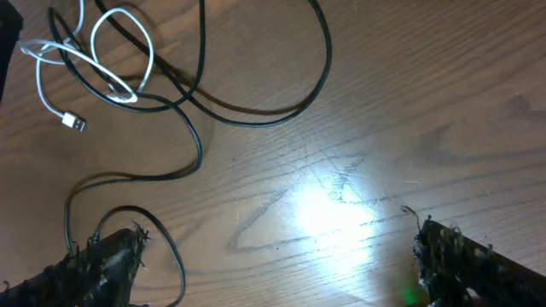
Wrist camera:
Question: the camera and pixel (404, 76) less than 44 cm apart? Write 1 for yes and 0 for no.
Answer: 1

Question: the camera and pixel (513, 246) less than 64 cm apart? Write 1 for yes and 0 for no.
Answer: 1

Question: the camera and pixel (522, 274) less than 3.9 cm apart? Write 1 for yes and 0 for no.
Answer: 0

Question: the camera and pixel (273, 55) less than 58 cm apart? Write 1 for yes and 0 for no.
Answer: 1

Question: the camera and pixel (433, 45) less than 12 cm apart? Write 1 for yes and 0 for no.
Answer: 0

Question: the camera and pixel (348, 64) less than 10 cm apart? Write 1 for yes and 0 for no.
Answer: 0

